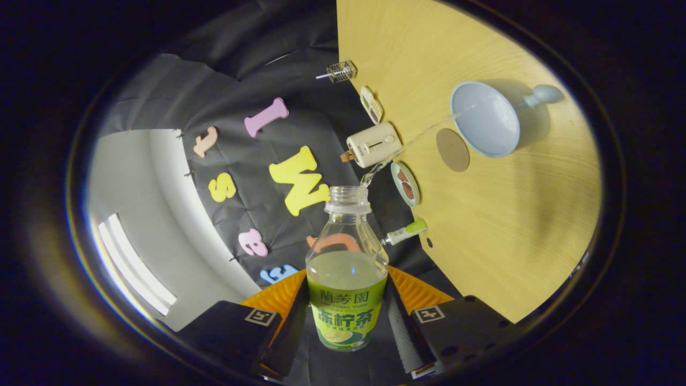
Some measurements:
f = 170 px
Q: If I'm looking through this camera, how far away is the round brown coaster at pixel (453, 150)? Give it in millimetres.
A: approx. 315 mm
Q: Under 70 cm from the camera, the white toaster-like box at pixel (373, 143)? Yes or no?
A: yes
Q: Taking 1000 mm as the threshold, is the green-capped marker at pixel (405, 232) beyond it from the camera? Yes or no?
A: no
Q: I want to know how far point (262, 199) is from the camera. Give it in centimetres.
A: approx. 94.5 cm
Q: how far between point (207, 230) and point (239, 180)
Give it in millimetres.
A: approx. 672 mm
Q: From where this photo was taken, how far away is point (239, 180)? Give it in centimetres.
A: approx. 92.0 cm
